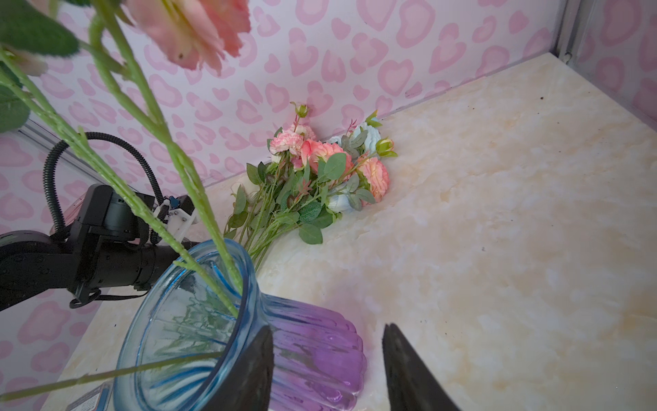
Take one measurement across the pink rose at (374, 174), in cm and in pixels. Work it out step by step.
Real span ≈ 5.7 cm
Edges: (366, 160), (385, 192)
Apparent span = sqrt((385 - 366)^2 + (192 - 160)^2) = 37 px
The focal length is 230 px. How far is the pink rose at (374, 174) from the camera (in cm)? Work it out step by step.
Distance from the camera = focal length * real span / apparent span = 230 * 5.7 / 37 = 35.4 cm
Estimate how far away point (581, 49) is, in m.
0.412
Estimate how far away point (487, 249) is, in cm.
28.6
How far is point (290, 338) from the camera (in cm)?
18.1
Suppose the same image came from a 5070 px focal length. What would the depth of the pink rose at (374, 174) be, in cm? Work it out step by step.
Distance from the camera = focal length * real span / apparent span = 5070 * 5.7 / 37 = 781.1 cm
